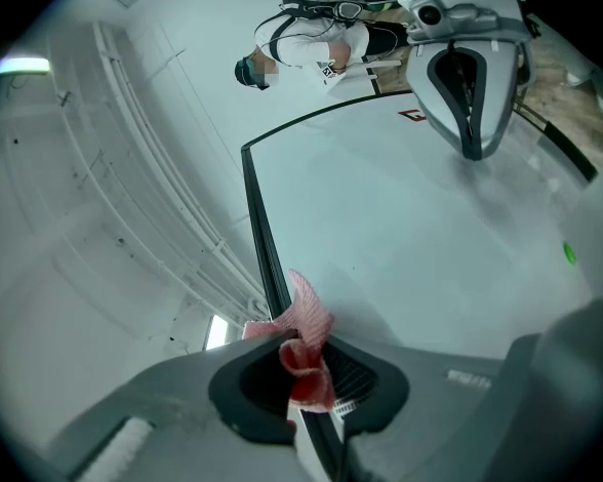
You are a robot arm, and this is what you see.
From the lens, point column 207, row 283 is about 1.87 m away.
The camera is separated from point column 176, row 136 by 1.42 m.
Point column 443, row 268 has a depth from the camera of 0.11 m.
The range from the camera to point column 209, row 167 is 1.73 m.
